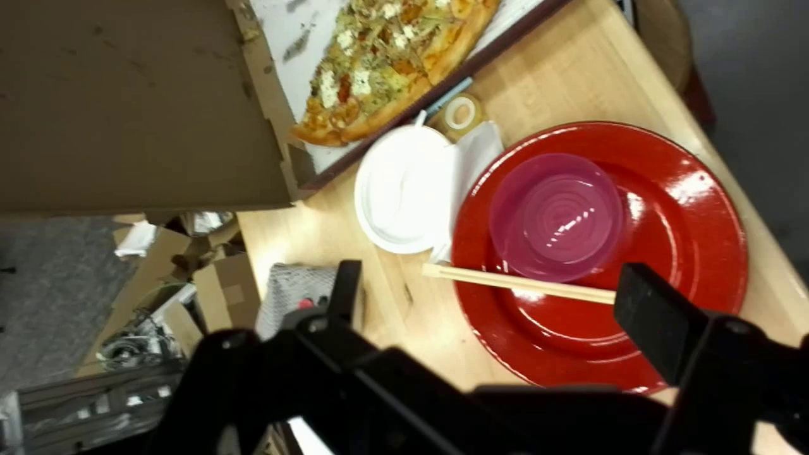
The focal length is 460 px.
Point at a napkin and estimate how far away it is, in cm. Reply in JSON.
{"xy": [474, 155], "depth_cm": 50.6}
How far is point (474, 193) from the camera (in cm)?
49.3
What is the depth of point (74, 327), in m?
2.877
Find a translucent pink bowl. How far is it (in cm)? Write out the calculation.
Location: (556, 217)
Opposite edges: (489, 210), (626, 224)
Span in the image = √((626 - 489)² + (224 - 210)²) = 138 px
Physical span ≈ 12.8 cm
Depth = focal length · physical span / span in the image = 460 · 12.8 / 138 = 42.7 cm
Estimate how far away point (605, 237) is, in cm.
43.5
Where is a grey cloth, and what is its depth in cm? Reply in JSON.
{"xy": [294, 293], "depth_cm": 62.1}
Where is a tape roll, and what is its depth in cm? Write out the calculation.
Location: (461, 114)
Opposite edges: (438, 130), (479, 101)
Span in the image = √((479 - 438)² + (130 - 101)²) = 50 px
Physical span ≈ 5.9 cm
Depth = focal length · physical span / span in the image = 460 · 5.9 / 50 = 54.3 cm
